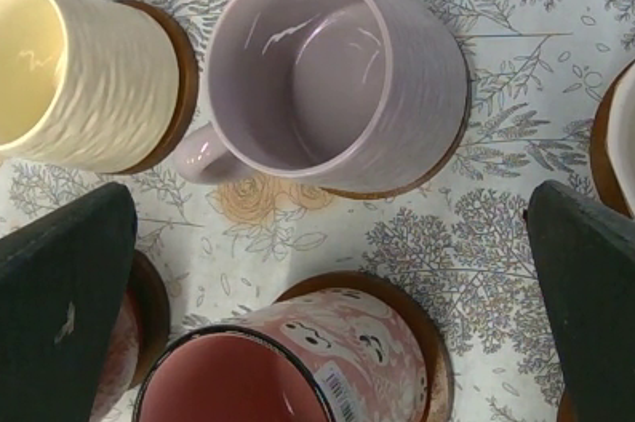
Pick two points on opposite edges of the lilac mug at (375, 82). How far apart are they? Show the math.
True size ≈ 12.1 cm
Edges: (206, 70), (468, 89)
Size in pixels = sqrt((468 - 206)^2 + (89 - 70)^2) = 263 px
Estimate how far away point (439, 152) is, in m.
0.331
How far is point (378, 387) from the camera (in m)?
0.272
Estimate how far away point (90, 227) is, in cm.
12.1
